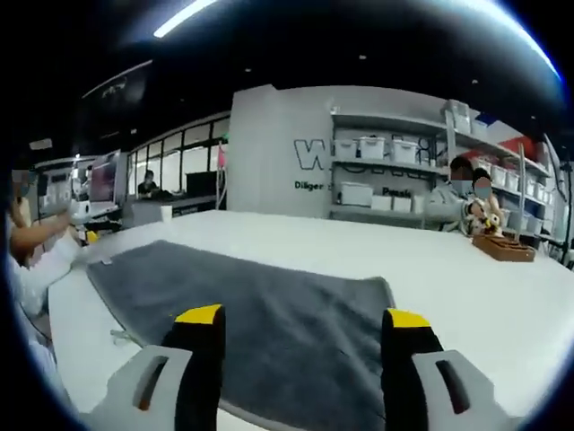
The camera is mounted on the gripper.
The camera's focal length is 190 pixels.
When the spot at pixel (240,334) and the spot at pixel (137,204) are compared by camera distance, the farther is the spot at pixel (137,204).
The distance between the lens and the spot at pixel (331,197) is 8.8 feet.
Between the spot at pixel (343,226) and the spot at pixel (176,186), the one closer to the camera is the spot at pixel (343,226).
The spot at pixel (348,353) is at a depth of 0.6 feet.
